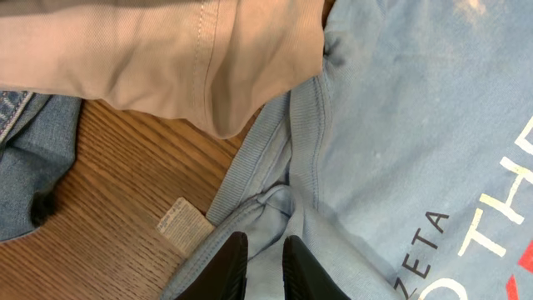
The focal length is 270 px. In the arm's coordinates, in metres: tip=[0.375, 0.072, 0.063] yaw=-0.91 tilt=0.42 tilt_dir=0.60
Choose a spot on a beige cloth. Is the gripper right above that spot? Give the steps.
Beige cloth: at (191, 59)
Where the gripper would land: (263, 203)
Gap right in the image ≈ -0.034 m
Gap up in the image ≈ 0.075 m
Image right, in the arm's axes = (cos(yaw), sin(yaw)) = (cos(-0.91), sin(-0.91)) = (0.614, -0.790)
Image up, in the arm's axes = (-sin(yaw), cos(yaw)) = (0.790, 0.614)
Move = gap right · image right + gap up · image up = -0.034 · (0.614, -0.790) + 0.075 · (0.790, 0.614) = (0.038, 0.073) m
New position = tip + move = (0.375, 0.072) + (0.038, 0.073) = (0.413, 0.145) m
Distance to move = √(0.038² + 0.073²) = 0.082 m
Lined up (within 0.02 m)? 0.082 ≥ 0.02, so no
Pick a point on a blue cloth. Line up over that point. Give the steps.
Blue cloth: at (39, 116)
Where the gripper would land: (263, 203)
Gap right in the image ≈ -0.125 m
Gap up in the image ≈ 0.051 m
Image right, in the arm's axes = (cos(yaw), sin(yaw)) = (cos(-0.91), sin(-0.91)) = (0.614, -0.790)
Image up, in the arm's axes = (-sin(yaw), cos(yaw)) = (0.790, 0.614)
Move = gap right · image right + gap up · image up = -0.125 · (0.614, -0.790) + 0.051 · (0.790, 0.614) = (-0.036, 0.130) m
New position = tip + move = (0.375, 0.072) + (-0.036, 0.130) = (0.339, 0.202) m
Distance to move = √((-0.036)² + 0.130²) = 0.135 m
Already lined up (within 0.02 m)? 0.135 ≥ 0.02, so no
